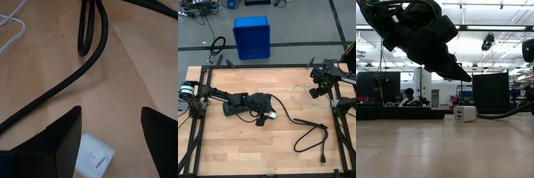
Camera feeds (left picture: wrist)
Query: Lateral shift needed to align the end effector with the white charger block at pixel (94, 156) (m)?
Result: 0.010 m to the left to line up with the white charger block at pixel (94, 156).
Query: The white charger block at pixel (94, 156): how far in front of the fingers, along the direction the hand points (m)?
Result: Approx. 0.022 m.
